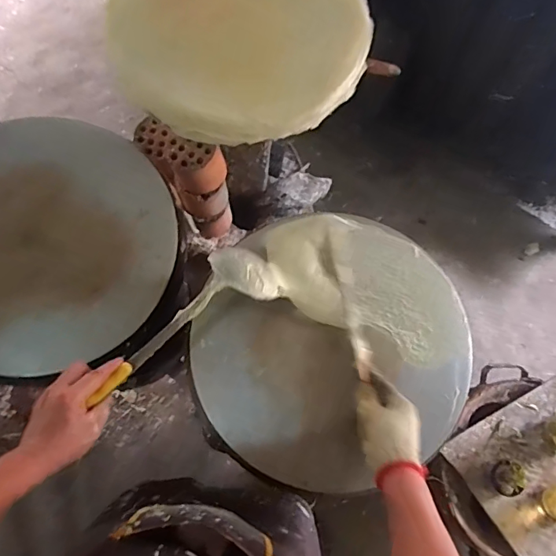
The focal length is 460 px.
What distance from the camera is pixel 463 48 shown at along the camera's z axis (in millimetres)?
1234

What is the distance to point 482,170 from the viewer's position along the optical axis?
1.510 m

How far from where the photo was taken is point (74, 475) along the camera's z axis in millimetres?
1350

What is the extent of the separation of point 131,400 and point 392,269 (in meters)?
1.021

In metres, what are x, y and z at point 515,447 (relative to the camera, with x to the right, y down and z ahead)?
(0.486, 0.355, 0.922)

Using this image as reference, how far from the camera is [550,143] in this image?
1.411 meters

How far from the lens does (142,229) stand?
27.43 inches

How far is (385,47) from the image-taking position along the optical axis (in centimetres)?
130.8

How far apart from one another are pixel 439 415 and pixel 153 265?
1.504 feet

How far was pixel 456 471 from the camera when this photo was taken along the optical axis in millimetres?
903

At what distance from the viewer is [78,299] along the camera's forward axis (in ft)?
2.149

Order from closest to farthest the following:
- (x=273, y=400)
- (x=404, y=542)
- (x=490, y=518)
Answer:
(x=404, y=542) < (x=273, y=400) < (x=490, y=518)

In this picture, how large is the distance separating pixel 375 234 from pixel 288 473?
0.367 metres

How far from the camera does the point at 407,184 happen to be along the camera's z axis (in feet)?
5.154

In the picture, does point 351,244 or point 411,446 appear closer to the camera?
point 411,446

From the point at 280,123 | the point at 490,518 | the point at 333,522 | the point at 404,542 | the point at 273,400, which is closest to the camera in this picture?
the point at 404,542

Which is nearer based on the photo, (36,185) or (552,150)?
(36,185)

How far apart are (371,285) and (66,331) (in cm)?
43.8

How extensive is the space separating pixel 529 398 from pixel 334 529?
70.3 cm

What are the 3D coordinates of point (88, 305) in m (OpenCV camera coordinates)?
(-0.268, 0.044, 0.648)

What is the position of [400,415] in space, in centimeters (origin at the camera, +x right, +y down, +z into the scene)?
(14.7, 17.0, 54.4)

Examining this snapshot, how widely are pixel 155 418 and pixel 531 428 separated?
39.68 inches

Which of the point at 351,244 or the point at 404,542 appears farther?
the point at 351,244
